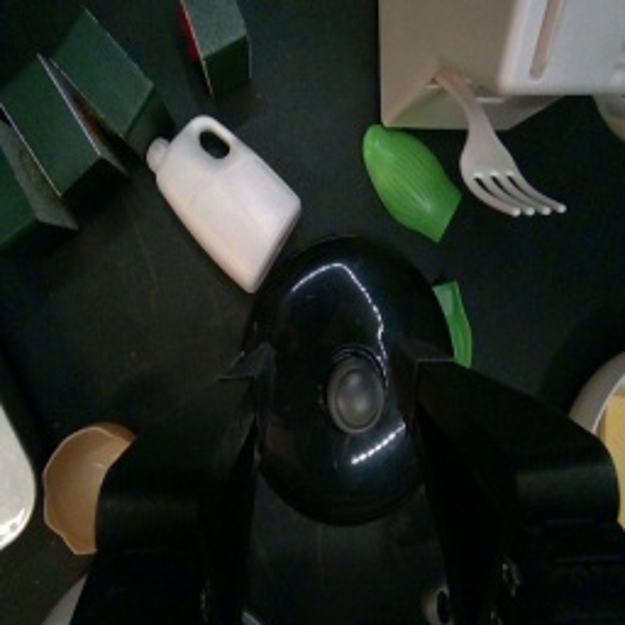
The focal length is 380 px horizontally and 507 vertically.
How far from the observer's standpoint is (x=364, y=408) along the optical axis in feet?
0.605

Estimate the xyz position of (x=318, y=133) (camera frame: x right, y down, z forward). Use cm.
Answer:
(0.4, -7.6, 21.4)

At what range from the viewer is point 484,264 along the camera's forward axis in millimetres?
225

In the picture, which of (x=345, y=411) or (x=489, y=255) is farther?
(x=489, y=255)

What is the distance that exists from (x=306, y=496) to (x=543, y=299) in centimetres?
16.5

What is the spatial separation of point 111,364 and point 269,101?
13.7cm

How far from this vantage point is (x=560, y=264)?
230 mm

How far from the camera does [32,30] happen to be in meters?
0.198

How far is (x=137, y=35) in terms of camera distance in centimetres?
20.3

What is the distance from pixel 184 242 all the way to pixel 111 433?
0.080 metres

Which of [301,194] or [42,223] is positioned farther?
[301,194]

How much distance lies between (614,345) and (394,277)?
14.9 cm

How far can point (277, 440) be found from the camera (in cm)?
20.4

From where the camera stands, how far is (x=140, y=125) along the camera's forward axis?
176 millimetres

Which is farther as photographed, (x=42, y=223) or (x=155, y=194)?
(x=155, y=194)

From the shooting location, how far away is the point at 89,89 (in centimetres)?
16.8

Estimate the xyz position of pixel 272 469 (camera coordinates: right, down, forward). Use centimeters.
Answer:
(-2.1, 6.3, 20.7)

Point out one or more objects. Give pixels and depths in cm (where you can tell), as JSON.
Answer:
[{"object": "white bottle", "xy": [225, 196], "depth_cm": 18.3}, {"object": "fork", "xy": [501, 172]}]
